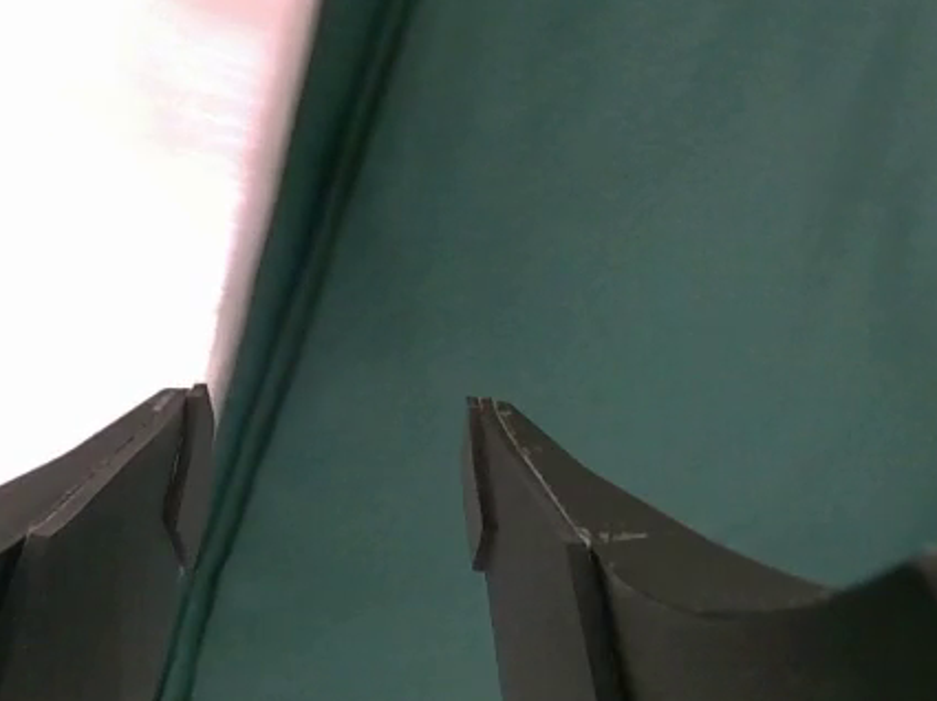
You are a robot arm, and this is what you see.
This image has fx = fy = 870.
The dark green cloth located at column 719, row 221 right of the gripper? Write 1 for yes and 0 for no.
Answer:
1
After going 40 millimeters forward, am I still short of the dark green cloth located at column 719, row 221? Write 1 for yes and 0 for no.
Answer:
1
